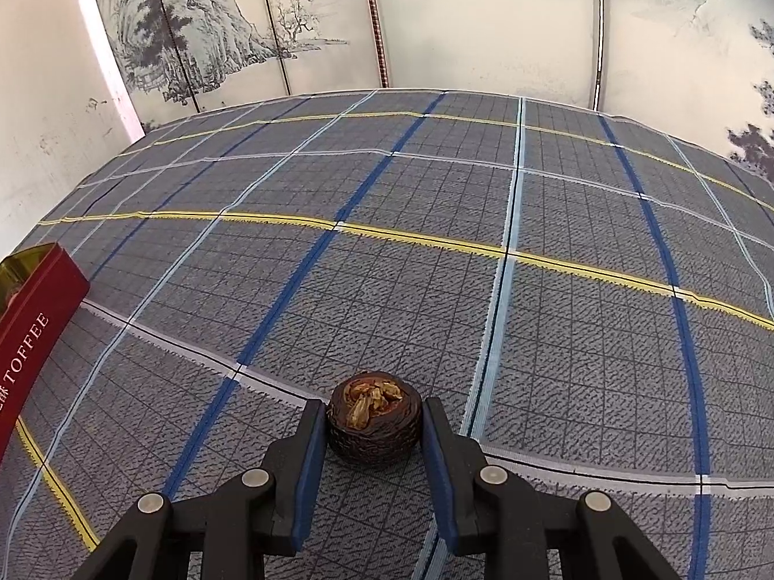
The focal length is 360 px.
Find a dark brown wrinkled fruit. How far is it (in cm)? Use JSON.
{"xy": [373, 413], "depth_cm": 11.2}
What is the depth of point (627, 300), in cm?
15.1
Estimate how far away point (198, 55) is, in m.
0.975
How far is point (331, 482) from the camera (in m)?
0.119
